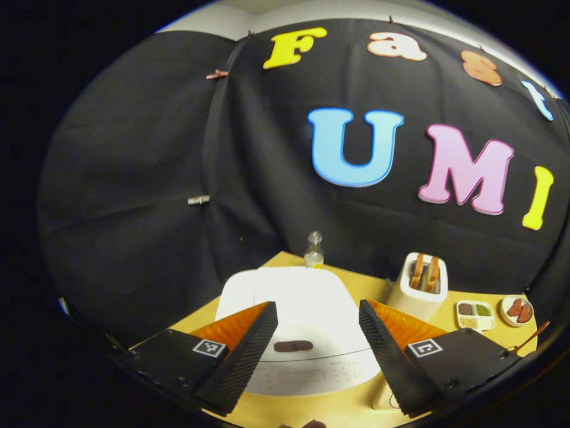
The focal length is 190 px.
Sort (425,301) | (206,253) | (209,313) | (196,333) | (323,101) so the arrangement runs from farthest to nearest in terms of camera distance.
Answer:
(206,253) → (323,101) → (209,313) → (425,301) → (196,333)

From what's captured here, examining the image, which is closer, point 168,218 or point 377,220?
point 377,220

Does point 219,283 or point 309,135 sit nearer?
point 309,135

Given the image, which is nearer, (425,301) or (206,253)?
(425,301)

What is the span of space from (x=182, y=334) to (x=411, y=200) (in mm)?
640

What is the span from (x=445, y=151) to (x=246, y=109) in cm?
76.4

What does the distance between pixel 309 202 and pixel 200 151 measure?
566 millimetres

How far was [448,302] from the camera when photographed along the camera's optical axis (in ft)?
1.22

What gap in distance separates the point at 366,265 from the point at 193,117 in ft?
3.30

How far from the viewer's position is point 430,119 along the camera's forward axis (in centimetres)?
38.8

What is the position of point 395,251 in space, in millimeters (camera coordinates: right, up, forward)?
(367, -146, 550)

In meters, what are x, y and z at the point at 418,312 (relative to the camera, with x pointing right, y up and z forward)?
(0.285, -0.251, 0.287)

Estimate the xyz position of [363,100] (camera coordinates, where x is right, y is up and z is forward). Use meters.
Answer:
(0.241, 0.437, 0.491)

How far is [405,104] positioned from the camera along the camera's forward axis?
1.374 ft

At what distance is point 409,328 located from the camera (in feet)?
0.24

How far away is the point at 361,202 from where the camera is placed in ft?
1.93

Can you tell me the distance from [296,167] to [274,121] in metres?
0.24

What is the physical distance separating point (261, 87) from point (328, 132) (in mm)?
394

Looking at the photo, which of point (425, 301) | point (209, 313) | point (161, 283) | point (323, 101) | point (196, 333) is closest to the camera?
point (196, 333)

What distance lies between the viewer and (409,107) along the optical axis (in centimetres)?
41.5

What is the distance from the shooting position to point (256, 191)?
765 millimetres

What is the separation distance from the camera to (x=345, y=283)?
55.6 centimetres

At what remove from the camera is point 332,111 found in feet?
1.82
